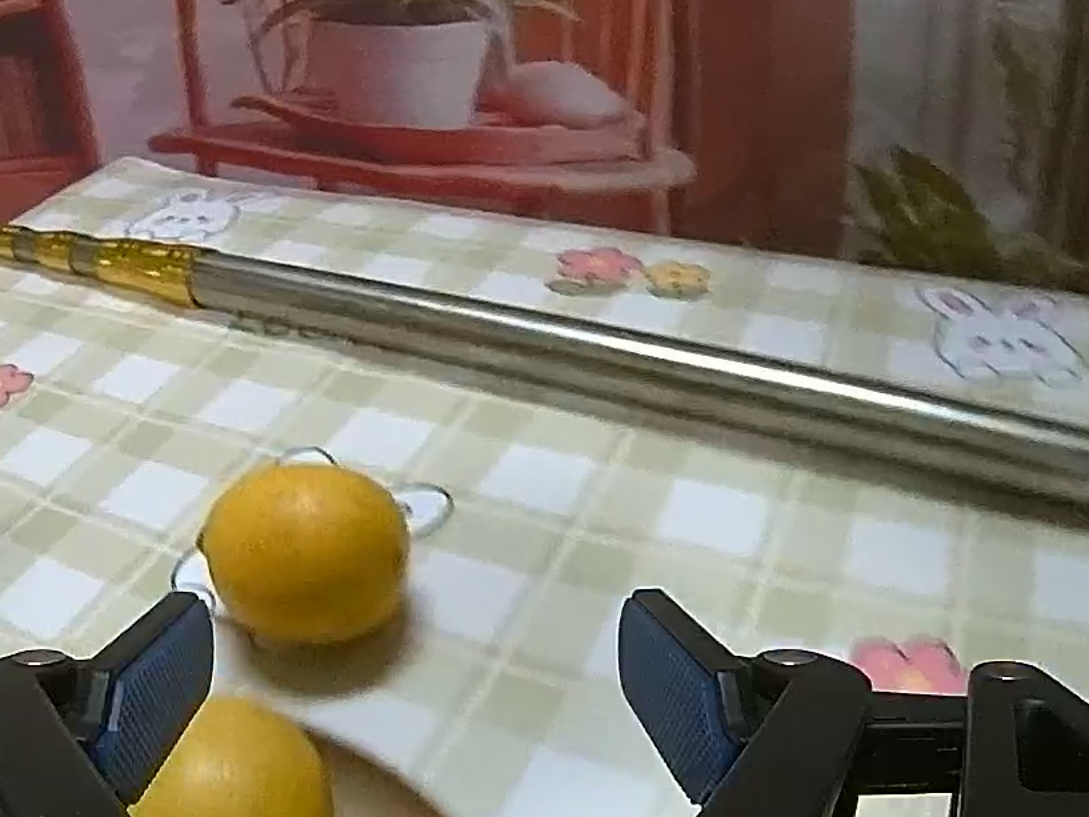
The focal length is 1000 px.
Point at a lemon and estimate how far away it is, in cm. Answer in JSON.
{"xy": [305, 555], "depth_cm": 28.2}
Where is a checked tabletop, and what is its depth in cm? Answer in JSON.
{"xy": [929, 579], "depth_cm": 29.4}
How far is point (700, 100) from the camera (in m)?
0.67
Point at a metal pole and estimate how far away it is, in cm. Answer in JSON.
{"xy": [729, 379], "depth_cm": 36.2}
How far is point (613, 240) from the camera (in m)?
0.53
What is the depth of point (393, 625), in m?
0.31
